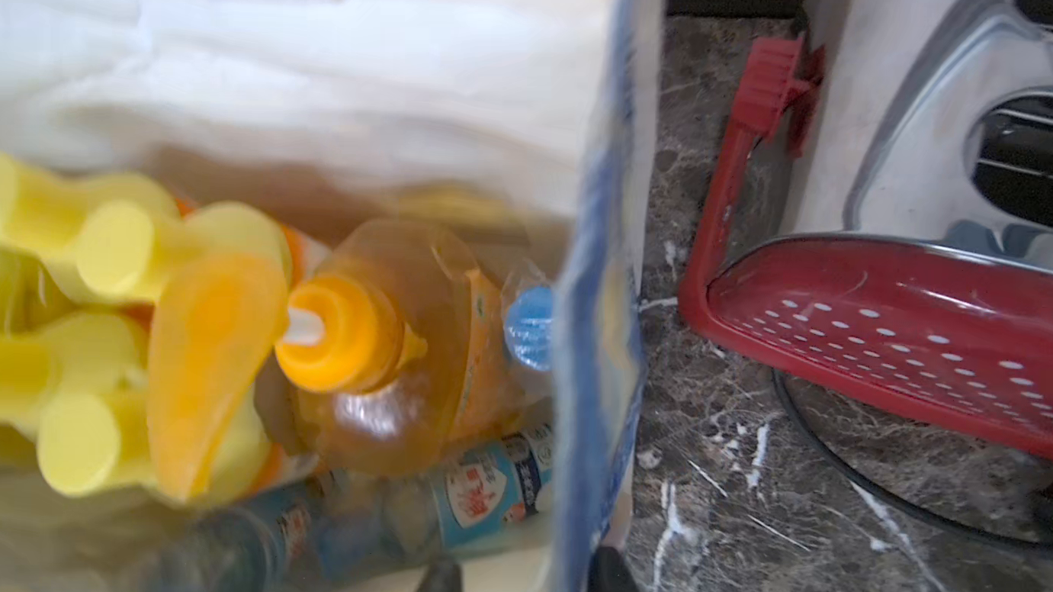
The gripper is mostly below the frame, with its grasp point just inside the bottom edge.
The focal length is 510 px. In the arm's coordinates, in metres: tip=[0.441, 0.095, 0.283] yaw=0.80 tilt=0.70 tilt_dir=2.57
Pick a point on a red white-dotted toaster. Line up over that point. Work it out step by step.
Red white-dotted toaster: at (983, 340)
Going straight down, the gripper lands at: (589, 454)
Error right in the picture ≈ 0.144 m
Error up in the picture ≈ 0.052 m
Picture right, in the arm's axes = (cos(yaw), sin(yaw)) = (cos(0.80), sin(0.80)) = (0.697, 0.717)
Picture up, in the arm's axes = (-sin(yaw), cos(yaw)) = (-0.717, 0.697)
Move = error right × picture right + error up × picture up = 0.144 × (0.697, 0.717) + 0.052 × (-0.717, 0.697) = (0.063, 0.139) m
Target = tip + move = (0.441, 0.095) + (0.063, 0.139) = (0.504, 0.234) m
Length of the move = √(0.063² + 0.139²) = 0.153 m
Lined up to begin with (within 0.02 m)? 0.153 ≥ 0.02, so no
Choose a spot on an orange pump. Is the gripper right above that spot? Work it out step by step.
Orange pump: at (398, 378)
Going straight down, the gripper lands at: (589, 454)
Error right in the picture ≈ -0.058 m
Error up in the picture ≈ 0.038 m
Picture right, in the arm's axes = (cos(yaw), sin(yaw)) = (cos(0.80), sin(0.80)) = (0.697, 0.717)
Picture up, in the arm's axes = (-sin(yaw), cos(yaw)) = (-0.717, 0.697)
Move = error right × picture right + error up × picture up = -0.058 × (0.697, 0.717) + 0.038 × (-0.717, 0.697) = (-0.068, -0.015) m
Target = tip + move = (0.441, 0.095) + (-0.068, -0.015) = (0.373, 0.080) m
Length of the move = √((-0.068)² + (-0.015)²) = 0.070 m
Lined up (within 0.02 m)? 0.070 ≥ 0.02, so no
